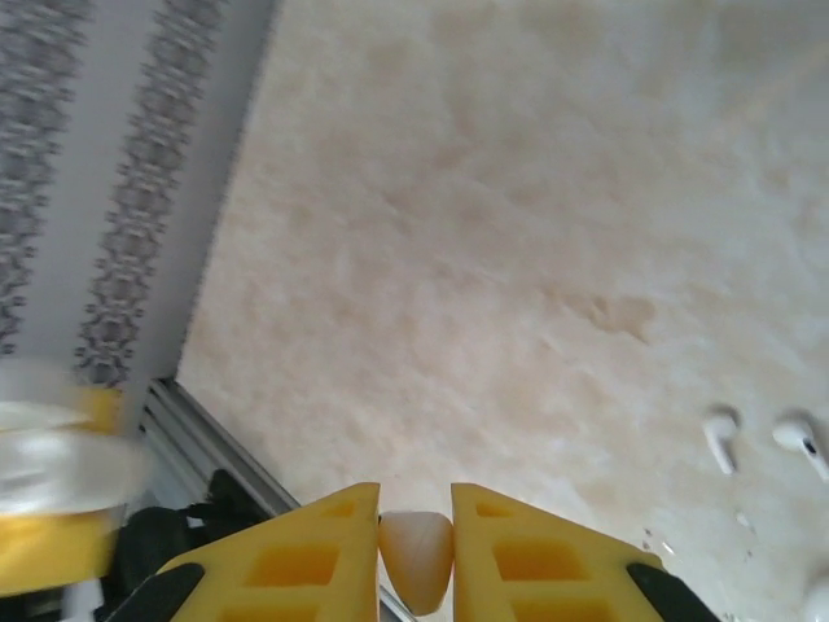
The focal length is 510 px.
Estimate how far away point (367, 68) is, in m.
0.498
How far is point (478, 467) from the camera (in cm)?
37.7
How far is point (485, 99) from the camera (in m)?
0.403
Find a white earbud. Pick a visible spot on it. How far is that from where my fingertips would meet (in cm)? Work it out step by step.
Where the fingertips would meet: pixel (418, 509), depth ≈ 9.3 cm
White earbud: pixel (720, 426), depth ≈ 28.1 cm
Forward = object depth − fingertip depth = 28.1 − 9.3 = 18.8 cm
Right of the fingertips ≈ 16.9 cm
Down from the fingertips ≈ 2.6 cm
Total distance = √(forward² + right² + down²) = √(18.8² + 16.9² + 2.6²) = 25.4 cm
